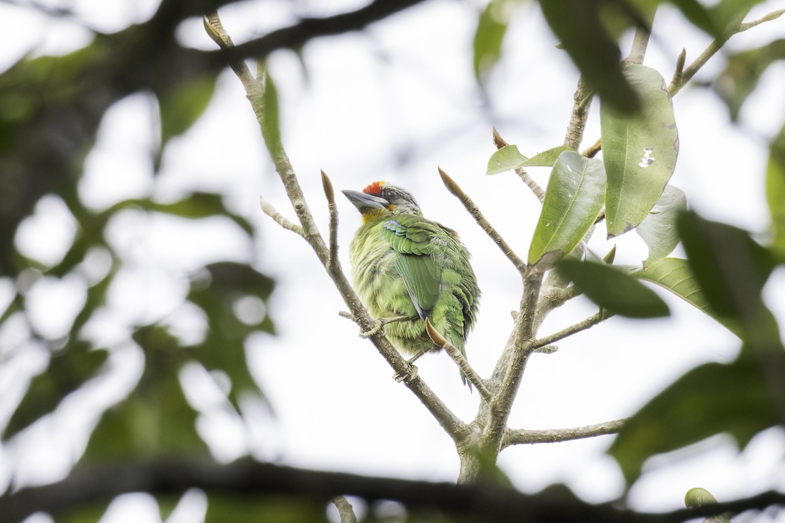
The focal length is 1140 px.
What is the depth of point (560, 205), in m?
0.79
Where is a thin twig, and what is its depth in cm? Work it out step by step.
Location: (560, 433)
Endpoints: (502, 441), (621, 427)
Apparent size = sqrt((621 - 502)^2 + (441 - 427)^2) = 120 px
Physical size ≈ 11.6 cm
Depth = focal length * physical size / apparent size = 1140 * 11.6 / 120 = 110.2 cm
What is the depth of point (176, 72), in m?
0.59
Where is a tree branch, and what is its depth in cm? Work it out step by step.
Location: (326, 256)
Endpoints: (207, 21), (452, 438)
Apparent size = sqrt((452 - 207)^2 + (438 - 21)^2) = 484 px
Physical size ≈ 46.2 cm
Depth = focal length * physical size / apparent size = 1140 * 46.2 / 484 = 108.8 cm
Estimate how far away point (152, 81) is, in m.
0.59
